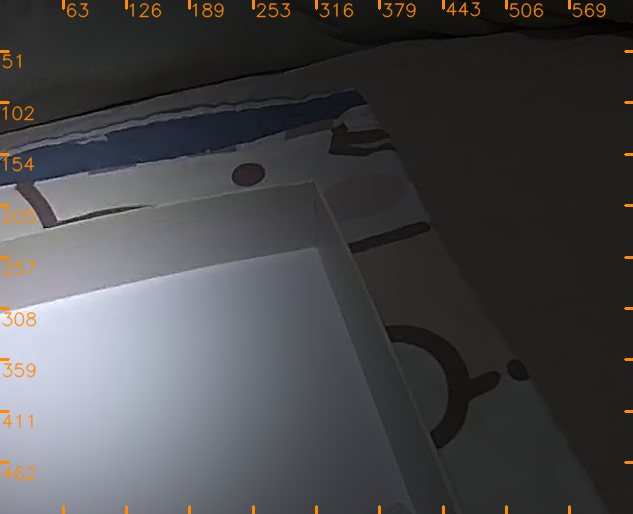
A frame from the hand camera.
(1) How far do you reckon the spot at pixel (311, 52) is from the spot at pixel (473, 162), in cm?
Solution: 24.7 cm
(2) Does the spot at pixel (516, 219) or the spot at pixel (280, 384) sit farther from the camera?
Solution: the spot at pixel (516, 219)
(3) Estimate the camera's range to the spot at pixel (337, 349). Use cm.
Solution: 41.2 cm
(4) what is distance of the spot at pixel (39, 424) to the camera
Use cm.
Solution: 38.1 cm
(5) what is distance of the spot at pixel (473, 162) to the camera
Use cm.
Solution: 58.4 cm
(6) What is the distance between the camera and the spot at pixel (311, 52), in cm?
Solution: 74.2 cm
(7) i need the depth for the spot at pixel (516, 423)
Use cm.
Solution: 33.8 cm
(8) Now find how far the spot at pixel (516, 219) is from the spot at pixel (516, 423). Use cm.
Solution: 22.1 cm
